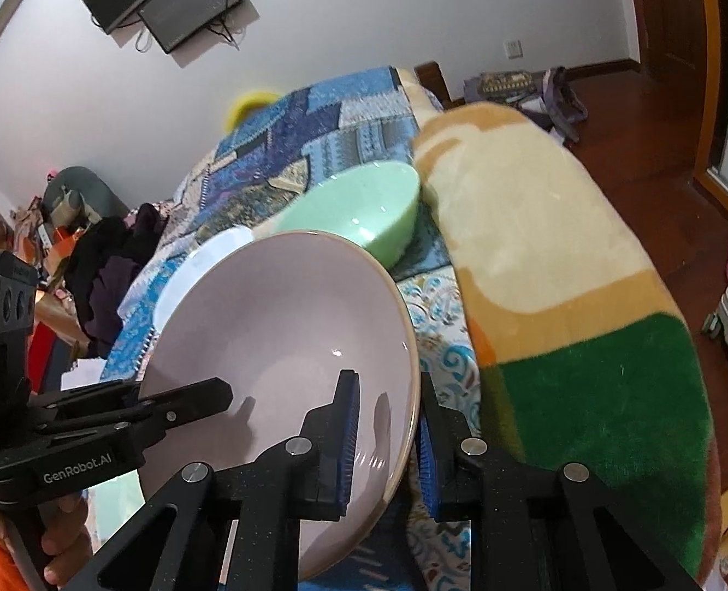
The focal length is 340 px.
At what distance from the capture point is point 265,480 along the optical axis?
0.213ft

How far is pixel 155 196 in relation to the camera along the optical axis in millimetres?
1516

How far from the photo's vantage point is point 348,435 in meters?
0.084

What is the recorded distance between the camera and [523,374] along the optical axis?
0.161 m

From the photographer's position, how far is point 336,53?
1.180 m

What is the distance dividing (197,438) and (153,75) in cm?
164.0

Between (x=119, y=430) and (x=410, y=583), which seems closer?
(x=119, y=430)

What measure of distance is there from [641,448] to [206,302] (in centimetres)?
24.4

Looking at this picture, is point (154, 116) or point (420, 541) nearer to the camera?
point (420, 541)

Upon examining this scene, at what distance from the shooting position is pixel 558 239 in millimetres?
188

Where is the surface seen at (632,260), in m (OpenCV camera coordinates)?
(0.163, -0.022, 0.157)

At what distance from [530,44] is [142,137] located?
1.953 meters

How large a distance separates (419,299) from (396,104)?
46.5 cm

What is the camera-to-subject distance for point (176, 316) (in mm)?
180

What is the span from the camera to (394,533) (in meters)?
0.133

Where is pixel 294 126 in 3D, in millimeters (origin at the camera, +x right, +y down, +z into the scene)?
(-144, -344, 618)

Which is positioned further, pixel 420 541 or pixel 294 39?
pixel 294 39

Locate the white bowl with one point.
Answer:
(199,267)
